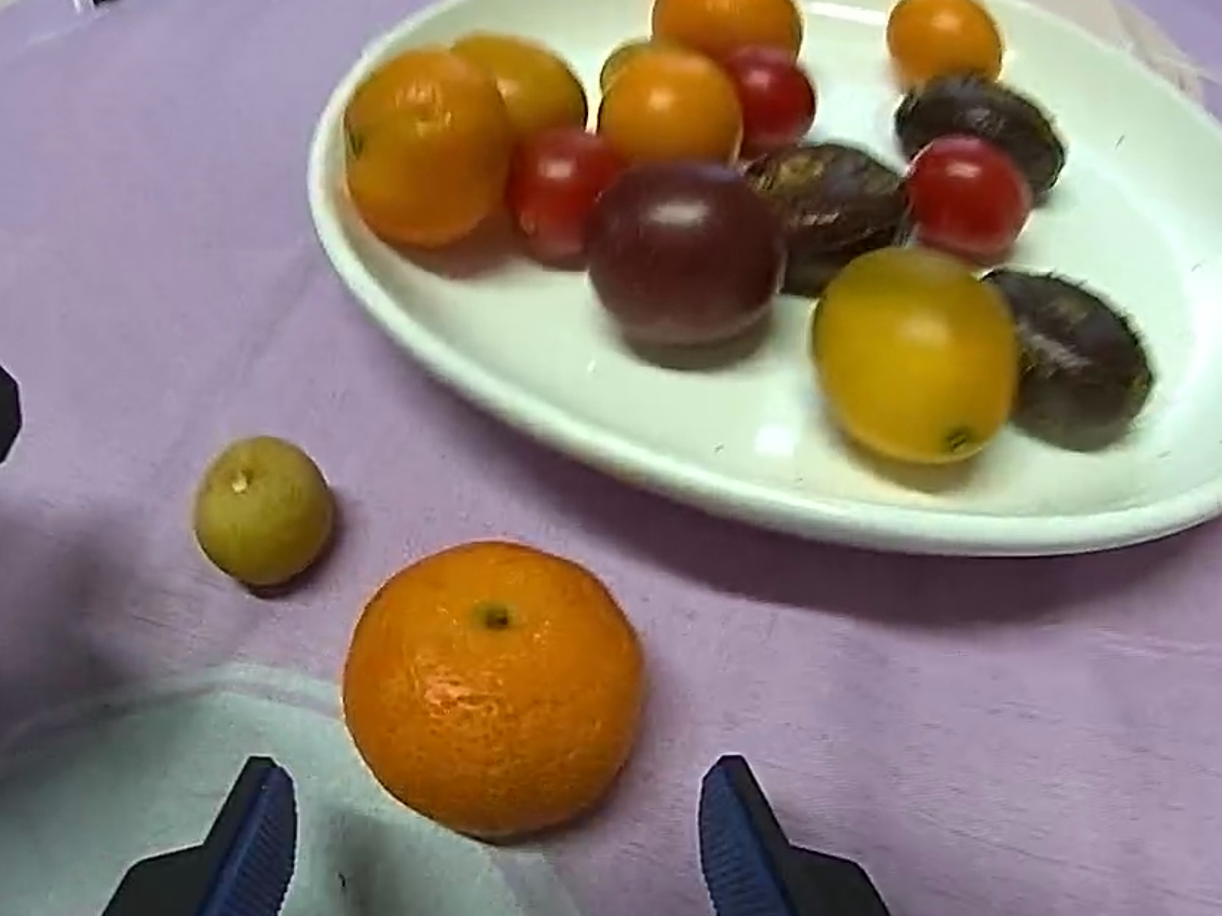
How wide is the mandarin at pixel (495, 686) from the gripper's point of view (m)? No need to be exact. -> Approx. 0.04 m.
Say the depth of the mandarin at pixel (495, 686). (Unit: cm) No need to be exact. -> Approx. 12 cm.
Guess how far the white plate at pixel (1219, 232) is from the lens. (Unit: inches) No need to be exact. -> Approx. 7 in.
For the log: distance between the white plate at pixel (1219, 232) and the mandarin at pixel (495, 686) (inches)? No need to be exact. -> Approx. 9 in.
